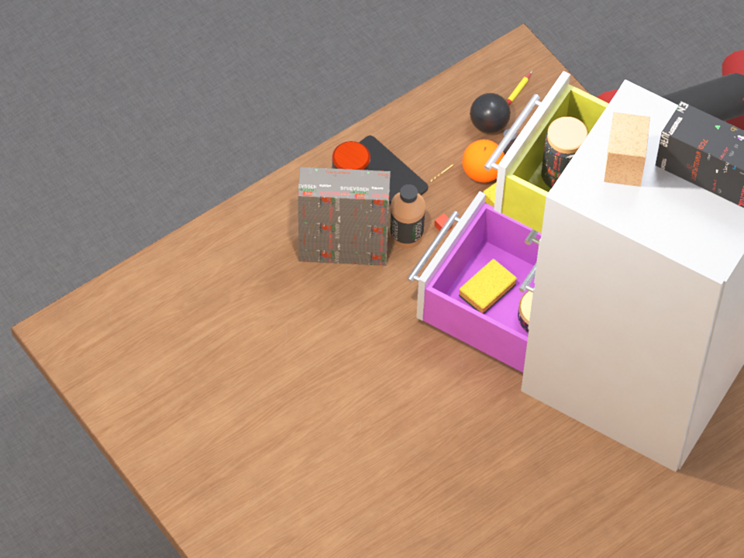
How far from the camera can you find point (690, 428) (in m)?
4.45

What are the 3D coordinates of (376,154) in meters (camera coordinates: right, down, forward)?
(0.008, -0.221, 4.876)

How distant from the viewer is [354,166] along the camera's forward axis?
4.73 metres

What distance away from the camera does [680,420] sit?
4.42 metres

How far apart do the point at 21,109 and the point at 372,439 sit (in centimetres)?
175.3

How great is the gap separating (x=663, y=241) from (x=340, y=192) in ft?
2.32

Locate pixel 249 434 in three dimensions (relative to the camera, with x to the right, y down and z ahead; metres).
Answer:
(-0.206, 0.260, 4.589)

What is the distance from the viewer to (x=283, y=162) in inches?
234.82

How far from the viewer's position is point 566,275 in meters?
4.27

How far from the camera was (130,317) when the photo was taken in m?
4.70

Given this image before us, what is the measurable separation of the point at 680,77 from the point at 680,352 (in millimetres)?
1934

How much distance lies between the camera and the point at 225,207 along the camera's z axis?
15.822 feet

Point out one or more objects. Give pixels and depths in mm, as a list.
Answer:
- pen (518,88): 4954 mm
- bottle (407,217): 4702 mm

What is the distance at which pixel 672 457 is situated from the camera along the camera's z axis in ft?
14.88

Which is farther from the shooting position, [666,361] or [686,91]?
[686,91]

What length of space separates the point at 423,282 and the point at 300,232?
24.7 cm

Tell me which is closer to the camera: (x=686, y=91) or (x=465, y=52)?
(x=686, y=91)

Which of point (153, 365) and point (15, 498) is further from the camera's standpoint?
point (15, 498)
